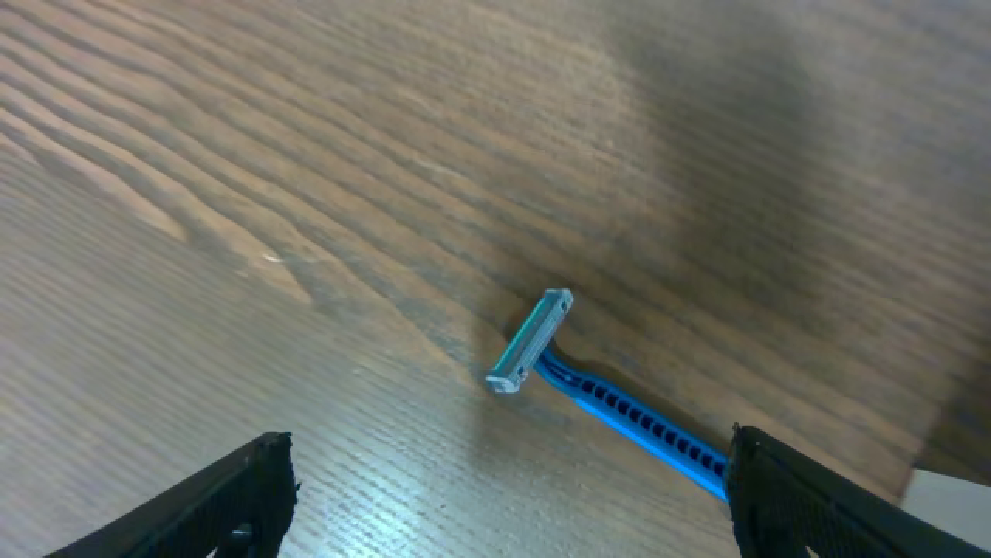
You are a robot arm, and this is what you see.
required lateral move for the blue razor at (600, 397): right
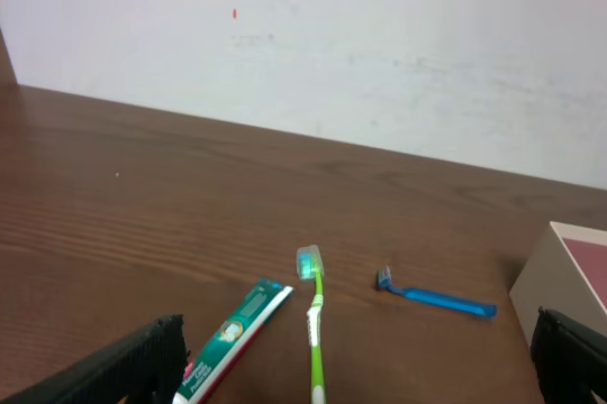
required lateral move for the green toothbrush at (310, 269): left
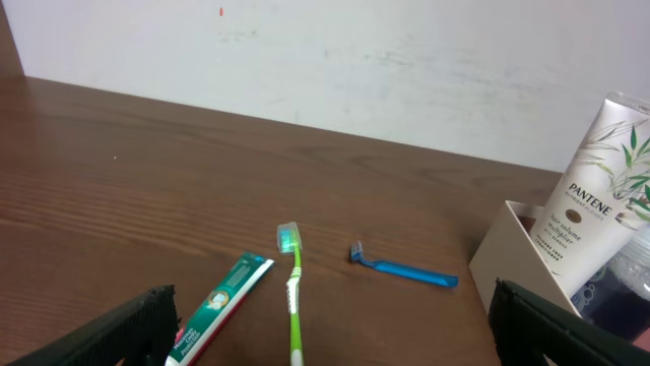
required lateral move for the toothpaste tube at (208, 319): left
